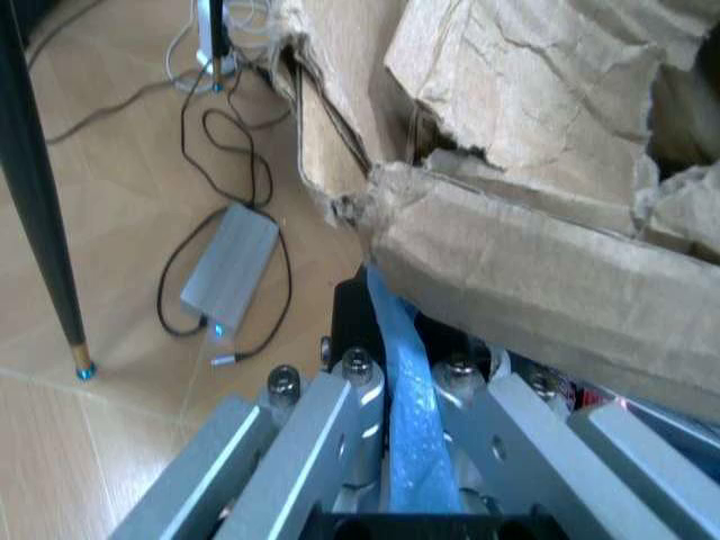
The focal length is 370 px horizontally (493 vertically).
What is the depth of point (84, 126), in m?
0.972
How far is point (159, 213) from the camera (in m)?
0.928
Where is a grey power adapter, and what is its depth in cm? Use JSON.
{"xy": [228, 271], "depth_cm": 87.5}
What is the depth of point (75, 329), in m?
0.629
